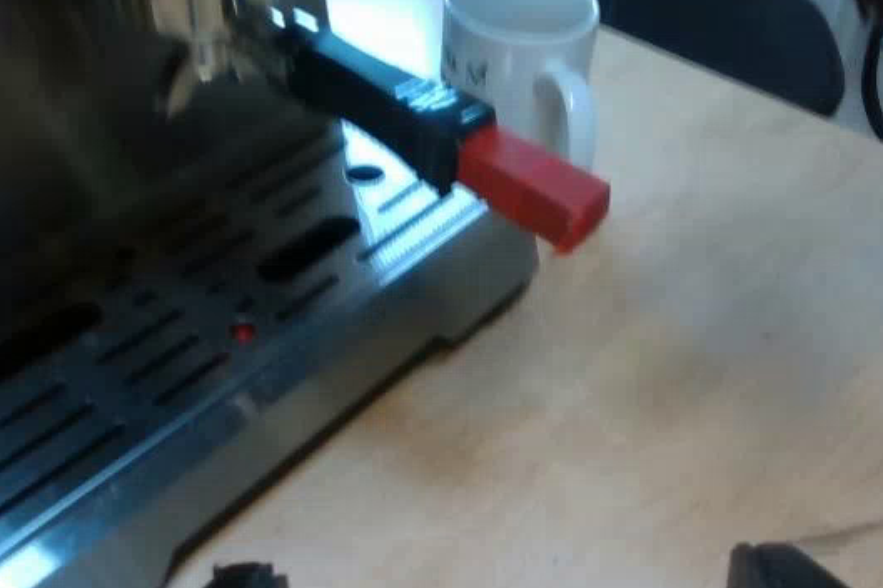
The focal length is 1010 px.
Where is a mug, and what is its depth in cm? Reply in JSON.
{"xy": [508, 70], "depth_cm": 50.7}
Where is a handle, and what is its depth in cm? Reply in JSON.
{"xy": [568, 82], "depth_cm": 49.7}
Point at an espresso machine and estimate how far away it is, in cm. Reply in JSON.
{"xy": [186, 266], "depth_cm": 42.1}
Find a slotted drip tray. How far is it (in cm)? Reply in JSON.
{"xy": [119, 416], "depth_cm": 36.1}
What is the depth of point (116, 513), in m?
0.34
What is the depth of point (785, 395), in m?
0.48
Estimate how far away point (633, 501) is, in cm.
42.6
